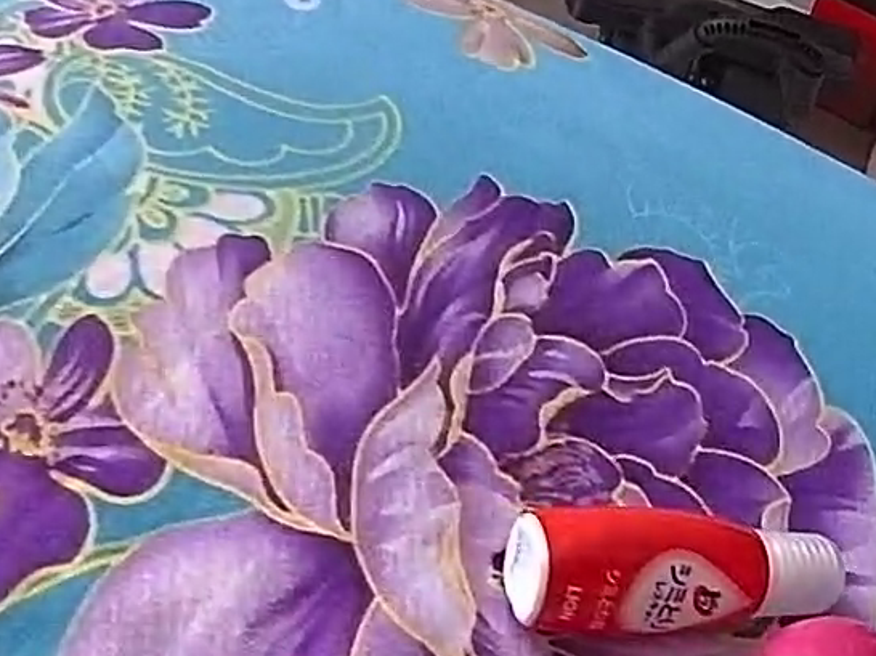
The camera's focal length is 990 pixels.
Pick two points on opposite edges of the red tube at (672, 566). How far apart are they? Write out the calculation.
Actual size ≈ 2.5 cm
Endpoints: (671, 511), (674, 631)
Apparent size = √((674 − 671)² + (631 − 511)²) = 120 px
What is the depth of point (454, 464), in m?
0.218
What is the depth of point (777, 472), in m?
0.242
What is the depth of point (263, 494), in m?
0.200
